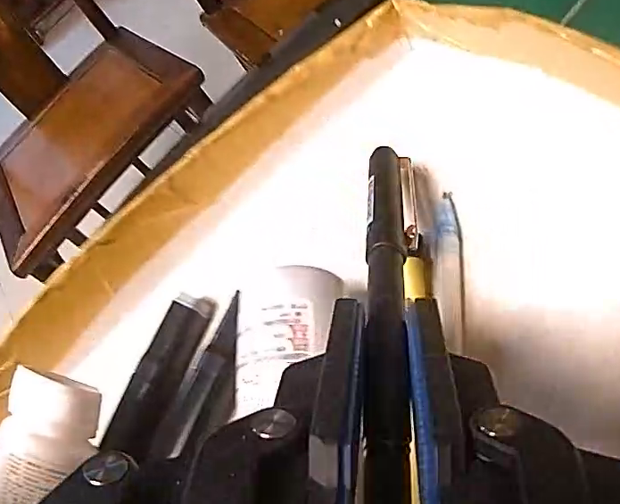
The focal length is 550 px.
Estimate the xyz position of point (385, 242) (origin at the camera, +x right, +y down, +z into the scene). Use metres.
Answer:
(0.021, -0.003, 0.150)

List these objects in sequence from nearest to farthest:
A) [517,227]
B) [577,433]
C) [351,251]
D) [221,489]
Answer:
[221,489] < [577,433] < [517,227] < [351,251]

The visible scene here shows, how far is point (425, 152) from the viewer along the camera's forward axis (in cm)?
18.7

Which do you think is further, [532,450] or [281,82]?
[281,82]

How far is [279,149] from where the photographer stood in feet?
0.692

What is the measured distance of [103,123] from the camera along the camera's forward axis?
2.727 ft

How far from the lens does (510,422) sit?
0.269 feet

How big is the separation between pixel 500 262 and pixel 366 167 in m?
0.062

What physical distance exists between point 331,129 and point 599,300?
0.386 feet

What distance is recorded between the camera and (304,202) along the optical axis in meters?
0.198

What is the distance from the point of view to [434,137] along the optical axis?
18.7 centimetres

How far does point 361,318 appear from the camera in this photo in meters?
0.120

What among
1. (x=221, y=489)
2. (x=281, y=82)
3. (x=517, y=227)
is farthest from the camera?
(x=281, y=82)

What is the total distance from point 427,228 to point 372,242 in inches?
1.21

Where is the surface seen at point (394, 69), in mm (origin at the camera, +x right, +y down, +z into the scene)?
(33, -72, 206)

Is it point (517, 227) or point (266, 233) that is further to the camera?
point (266, 233)

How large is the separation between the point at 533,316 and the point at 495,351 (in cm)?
1.5

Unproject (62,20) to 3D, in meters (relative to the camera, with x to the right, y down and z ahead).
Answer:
(-1.467, -1.252, 2.712)

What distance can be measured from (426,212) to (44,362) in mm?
165

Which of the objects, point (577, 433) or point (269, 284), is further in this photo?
point (269, 284)

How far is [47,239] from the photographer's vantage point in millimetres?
765

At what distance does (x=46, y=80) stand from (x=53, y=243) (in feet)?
1.280

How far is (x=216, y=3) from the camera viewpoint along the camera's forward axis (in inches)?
33.60
